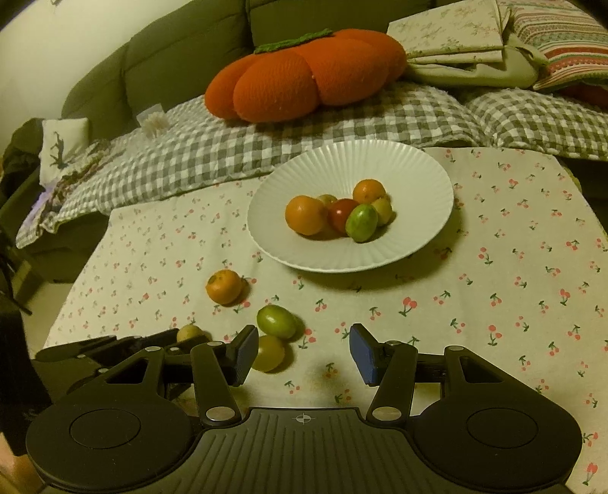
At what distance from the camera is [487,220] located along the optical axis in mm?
252

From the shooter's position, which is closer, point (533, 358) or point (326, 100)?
point (533, 358)

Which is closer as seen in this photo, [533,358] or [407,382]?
[407,382]

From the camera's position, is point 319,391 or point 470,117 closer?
point 319,391

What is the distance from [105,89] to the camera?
0.830m

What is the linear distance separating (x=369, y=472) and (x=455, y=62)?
594 mm

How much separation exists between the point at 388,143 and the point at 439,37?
0.349m

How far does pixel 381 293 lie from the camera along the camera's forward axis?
0.237 m

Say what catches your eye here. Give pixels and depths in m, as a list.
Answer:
- green fruit (276, 321): 0.225 m
- yellow-green fruit (268, 352): 0.210 m

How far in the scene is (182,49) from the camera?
723mm

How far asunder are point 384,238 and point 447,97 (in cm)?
34.0

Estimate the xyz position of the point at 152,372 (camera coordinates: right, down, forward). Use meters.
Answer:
(-0.045, 0.032, 0.071)

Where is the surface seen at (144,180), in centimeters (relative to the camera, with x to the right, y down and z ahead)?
(-30.9, -16.0, 46.8)

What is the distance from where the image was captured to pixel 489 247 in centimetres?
23.1

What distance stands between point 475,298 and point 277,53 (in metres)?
0.432

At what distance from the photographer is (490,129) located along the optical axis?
1.130 feet

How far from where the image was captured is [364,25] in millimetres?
583

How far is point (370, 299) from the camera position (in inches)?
9.29
